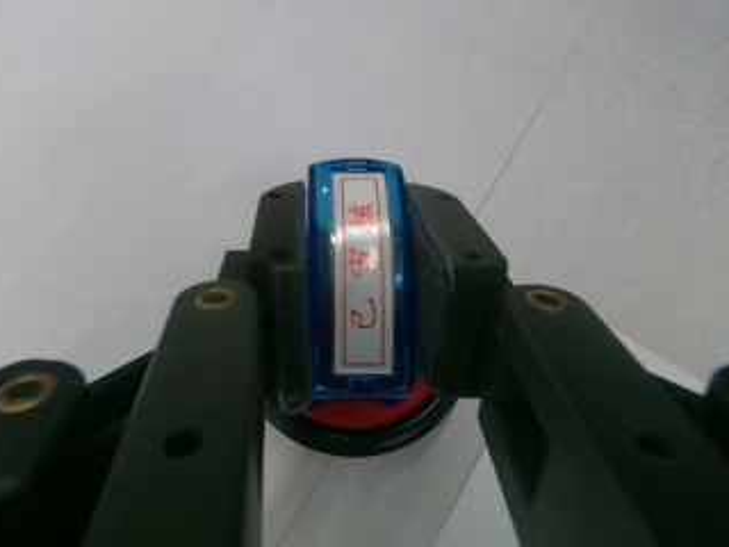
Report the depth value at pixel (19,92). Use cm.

The depth is 16.9 cm.

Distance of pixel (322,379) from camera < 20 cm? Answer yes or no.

yes

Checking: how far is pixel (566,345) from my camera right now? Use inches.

2.8 in or so.

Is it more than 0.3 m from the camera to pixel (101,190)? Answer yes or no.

no

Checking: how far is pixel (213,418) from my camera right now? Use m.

About 0.056 m.

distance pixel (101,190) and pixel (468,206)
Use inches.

The distance is about 4.9 in.

